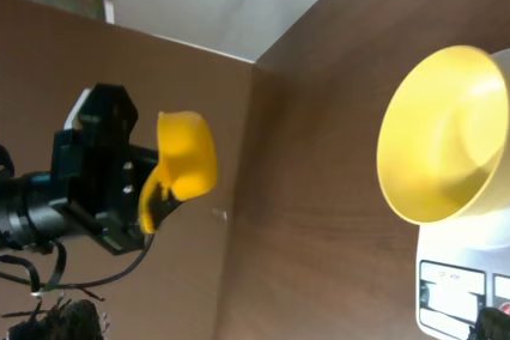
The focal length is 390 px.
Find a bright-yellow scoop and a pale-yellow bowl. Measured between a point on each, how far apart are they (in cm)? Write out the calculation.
Bright-yellow scoop: at (182, 174), depth ≈ 27.4 cm
Pale-yellow bowl: at (462, 127), depth ≈ 29.2 cm
Offset in the image plane ≈ 20.9 cm
Depth offset = 29.2 − 27.4 = 1.8 cm
Distance = √(offset in the image plane² + depth offset²) = √(20.9² + 1.8²) = 21.0 cm
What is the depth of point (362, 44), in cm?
53.9
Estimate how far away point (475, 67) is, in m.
0.25
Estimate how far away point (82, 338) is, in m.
0.09
